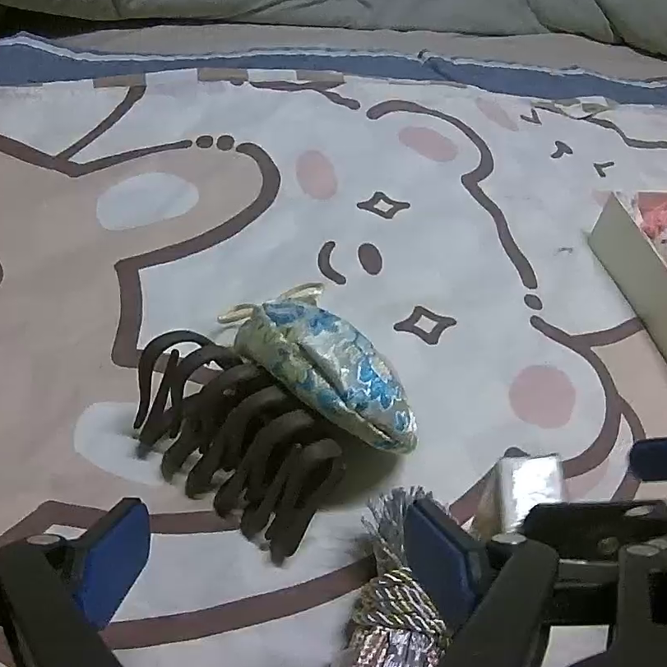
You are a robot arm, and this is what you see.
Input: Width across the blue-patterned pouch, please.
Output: 35 millimeters
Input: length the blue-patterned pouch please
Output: 78 millimeters
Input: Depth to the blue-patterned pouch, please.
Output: 223 millimeters
